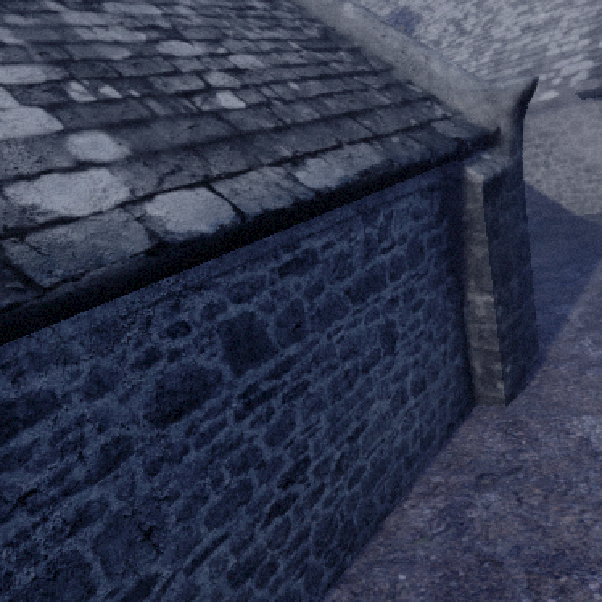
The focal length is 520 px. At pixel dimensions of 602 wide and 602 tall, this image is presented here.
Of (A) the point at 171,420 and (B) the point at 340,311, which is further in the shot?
(B) the point at 340,311

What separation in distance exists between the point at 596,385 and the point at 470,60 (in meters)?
12.4

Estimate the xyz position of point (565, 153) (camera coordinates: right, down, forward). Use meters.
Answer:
(6.56, -3.60, 13.32)

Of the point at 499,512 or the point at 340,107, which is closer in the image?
the point at 499,512

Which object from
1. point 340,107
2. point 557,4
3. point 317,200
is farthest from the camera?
point 557,4

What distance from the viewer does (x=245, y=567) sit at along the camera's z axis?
3147 millimetres

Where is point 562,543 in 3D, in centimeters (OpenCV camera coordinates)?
(196, 183, 378)

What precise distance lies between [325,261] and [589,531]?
2.86 m

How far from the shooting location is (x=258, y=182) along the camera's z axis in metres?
3.24

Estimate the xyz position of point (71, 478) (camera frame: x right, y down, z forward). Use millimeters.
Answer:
(-1073, 835, 2316)

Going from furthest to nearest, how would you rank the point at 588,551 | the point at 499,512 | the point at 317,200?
the point at 499,512
the point at 588,551
the point at 317,200

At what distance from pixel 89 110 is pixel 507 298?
4421 millimetres

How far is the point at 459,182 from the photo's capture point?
17.1 feet

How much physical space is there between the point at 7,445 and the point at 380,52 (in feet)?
18.0

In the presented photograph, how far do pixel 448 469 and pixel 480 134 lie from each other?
336 cm

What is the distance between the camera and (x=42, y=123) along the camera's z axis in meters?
2.89

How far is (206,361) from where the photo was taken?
2938 millimetres

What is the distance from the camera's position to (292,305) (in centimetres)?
350

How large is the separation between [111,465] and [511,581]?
2.91 metres

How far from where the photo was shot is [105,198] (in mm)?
2624

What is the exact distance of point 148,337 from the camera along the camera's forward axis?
265 centimetres

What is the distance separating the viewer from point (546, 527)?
13.0 ft
